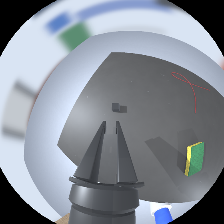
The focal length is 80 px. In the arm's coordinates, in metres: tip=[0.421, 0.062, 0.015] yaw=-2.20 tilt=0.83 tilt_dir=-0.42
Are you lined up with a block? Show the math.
Block: pixel (115, 107)
Spot straight below the gripper: (118, 128)
Gap right in the image ~ -0.004 m
Gap up in the image ~ 0.065 m
Image right, in the arm's axes = (cos(yaw), sin(yaw)) = (cos(-2.20), sin(-2.20)) = (-0.589, -0.808)
Image up, in the arm's axes = (-sin(yaw), cos(yaw)) = (0.808, -0.589)
Move = gap right * image right + gap up * image up = -0.004 * (-0.589, -0.808) + 0.065 * (0.808, -0.589) = (0.055, -0.035) m
New position = tip + move = (0.421, 0.062) + (0.055, -0.035) = (0.476, 0.027) m
Length of the move = sqrt(0.055**2 + (-0.035)**2) = 0.065 m
Lined up (within 0.02 m)? 0.065 >= 0.02, so no
